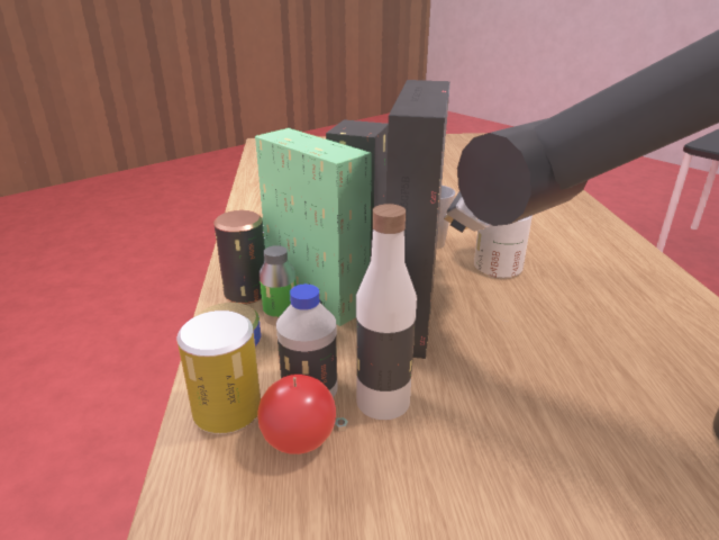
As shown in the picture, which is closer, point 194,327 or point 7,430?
point 194,327

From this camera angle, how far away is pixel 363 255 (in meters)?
0.719

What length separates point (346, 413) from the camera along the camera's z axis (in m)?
0.595

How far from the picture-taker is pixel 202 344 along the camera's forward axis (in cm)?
52.1

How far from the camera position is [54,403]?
149.9cm

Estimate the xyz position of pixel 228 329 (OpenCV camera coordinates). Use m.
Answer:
(-0.131, 0.059, 0.544)

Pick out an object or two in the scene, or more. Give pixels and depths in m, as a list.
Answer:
- can (240, 254): 0.742 m
- box (418, 186): 0.569 m

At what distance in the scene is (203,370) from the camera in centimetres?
52.2

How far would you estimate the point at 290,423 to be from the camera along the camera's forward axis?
19.94 inches

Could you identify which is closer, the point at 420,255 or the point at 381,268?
the point at 381,268

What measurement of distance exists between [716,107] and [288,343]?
0.430 meters

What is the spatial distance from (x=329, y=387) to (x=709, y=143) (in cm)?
212.1

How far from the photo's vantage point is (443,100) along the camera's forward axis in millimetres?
596

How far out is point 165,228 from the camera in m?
2.485

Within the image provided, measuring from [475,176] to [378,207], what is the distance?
101 millimetres

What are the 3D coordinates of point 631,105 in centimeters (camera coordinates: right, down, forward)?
(22.3, -13.5, 44.6)

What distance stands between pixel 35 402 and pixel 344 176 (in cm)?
131.9

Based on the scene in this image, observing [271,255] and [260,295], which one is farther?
[260,295]
